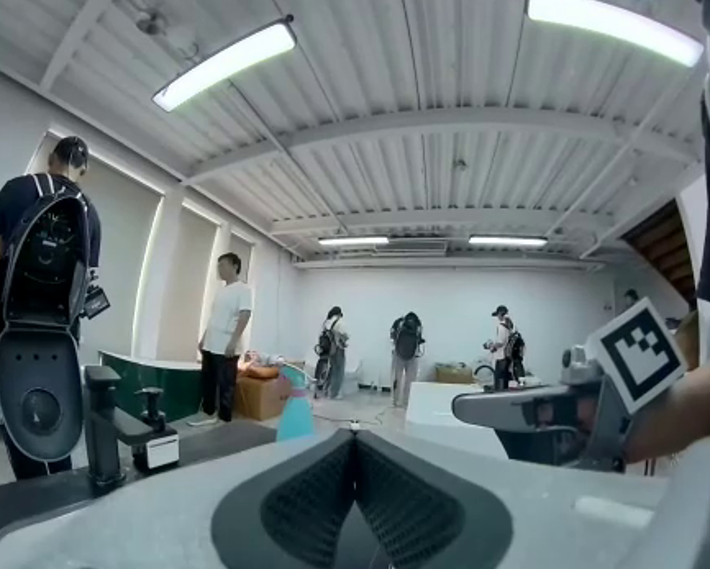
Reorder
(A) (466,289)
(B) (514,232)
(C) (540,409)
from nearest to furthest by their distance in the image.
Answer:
(C) (540,409) → (B) (514,232) → (A) (466,289)

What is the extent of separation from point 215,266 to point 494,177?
3988mm

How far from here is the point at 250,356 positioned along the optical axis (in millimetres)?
3044

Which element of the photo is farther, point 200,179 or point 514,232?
point 514,232

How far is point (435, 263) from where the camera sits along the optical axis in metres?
4.583

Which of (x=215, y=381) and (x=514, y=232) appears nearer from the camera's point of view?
(x=215, y=381)

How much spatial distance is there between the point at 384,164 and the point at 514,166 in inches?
57.87

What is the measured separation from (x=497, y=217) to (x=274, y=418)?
13.119 ft

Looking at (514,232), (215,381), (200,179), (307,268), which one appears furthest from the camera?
(307,268)

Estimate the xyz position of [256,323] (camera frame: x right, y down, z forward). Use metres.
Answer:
(-1.784, 0.693, 4.245)

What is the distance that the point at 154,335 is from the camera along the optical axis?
2.498 m

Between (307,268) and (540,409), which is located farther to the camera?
(307,268)

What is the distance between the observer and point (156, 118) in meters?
1.883

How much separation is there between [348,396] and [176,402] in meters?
2.727

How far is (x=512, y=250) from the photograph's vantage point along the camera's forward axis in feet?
14.300

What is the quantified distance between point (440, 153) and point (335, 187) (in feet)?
4.700

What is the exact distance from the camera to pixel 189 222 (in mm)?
3088

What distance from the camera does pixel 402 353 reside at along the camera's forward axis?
3.558 metres

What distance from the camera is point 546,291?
412.2 centimetres

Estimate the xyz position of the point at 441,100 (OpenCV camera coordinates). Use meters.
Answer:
(0.726, -1.571, 1.809)

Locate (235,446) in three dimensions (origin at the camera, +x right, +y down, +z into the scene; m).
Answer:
(-0.296, 0.393, 0.493)

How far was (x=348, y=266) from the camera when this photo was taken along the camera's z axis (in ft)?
16.931

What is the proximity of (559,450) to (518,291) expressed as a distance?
5.086 metres
